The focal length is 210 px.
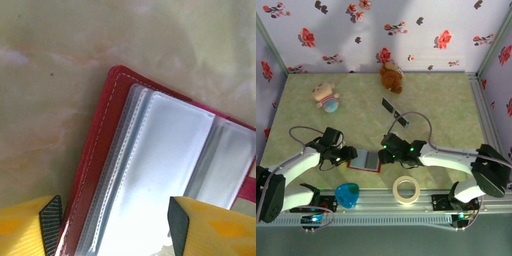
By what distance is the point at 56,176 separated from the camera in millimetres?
95

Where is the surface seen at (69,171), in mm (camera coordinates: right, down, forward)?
(-28, 21, 98)

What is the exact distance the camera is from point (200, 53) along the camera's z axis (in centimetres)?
12.1

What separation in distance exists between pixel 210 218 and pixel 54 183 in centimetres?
6.7

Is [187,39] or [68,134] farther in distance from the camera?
[187,39]

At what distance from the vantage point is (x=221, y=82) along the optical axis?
0.139 m

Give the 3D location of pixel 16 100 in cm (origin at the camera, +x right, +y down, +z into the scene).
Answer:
(-4.3, -1.0, 7.7)

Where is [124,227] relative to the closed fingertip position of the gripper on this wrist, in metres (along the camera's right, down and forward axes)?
(0.004, 0.021, 0.012)

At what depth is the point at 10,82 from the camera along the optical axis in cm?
7.4

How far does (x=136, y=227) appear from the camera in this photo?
11.3 cm

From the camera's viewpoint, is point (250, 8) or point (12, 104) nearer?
point (12, 104)

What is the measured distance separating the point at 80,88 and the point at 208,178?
106mm

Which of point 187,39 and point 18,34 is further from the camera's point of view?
point 187,39

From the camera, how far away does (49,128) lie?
8.7 cm

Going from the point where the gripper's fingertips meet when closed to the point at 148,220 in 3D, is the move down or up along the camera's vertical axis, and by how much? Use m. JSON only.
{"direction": "down", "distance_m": 0.022}

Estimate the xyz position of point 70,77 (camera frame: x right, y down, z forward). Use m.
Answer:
(-0.024, -0.021, 0.085)

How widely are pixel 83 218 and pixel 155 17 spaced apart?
0.100 metres

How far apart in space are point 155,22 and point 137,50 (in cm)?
1.6

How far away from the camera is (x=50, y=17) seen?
0.075 meters

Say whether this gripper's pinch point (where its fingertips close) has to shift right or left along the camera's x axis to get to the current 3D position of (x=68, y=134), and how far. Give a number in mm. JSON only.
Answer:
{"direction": "left", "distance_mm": 21}

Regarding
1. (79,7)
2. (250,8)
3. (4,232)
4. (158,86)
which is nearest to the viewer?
(4,232)

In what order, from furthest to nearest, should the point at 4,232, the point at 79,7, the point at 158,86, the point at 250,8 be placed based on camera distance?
the point at 250,8 > the point at 158,86 > the point at 79,7 > the point at 4,232

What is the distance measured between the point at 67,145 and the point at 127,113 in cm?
3.1

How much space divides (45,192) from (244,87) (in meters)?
0.147

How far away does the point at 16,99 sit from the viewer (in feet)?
0.252

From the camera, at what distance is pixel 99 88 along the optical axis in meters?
0.094

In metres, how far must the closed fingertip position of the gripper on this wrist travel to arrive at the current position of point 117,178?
0.007
